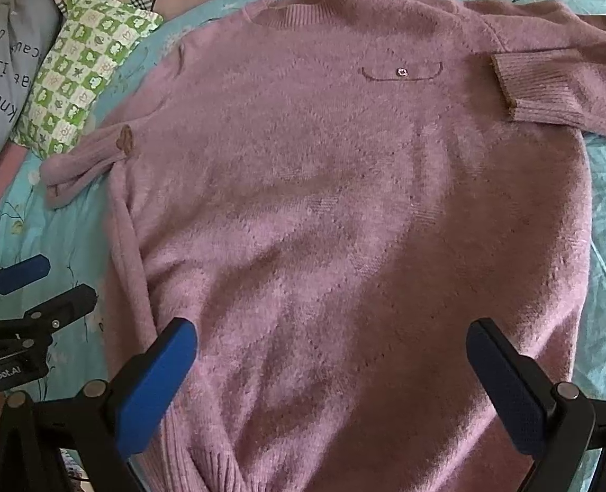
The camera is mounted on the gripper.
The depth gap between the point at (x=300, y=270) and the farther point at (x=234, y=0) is 18.2 cm.
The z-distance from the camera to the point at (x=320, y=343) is 18.6 cm.
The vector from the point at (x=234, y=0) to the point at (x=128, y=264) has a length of 41.8 cm.
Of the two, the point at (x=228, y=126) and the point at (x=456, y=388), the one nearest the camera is the point at (x=456, y=388).
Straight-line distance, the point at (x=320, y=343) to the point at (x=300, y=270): 4.9 cm.
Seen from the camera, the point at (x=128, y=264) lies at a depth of 24.1 cm.
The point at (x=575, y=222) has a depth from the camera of 14.3 cm.
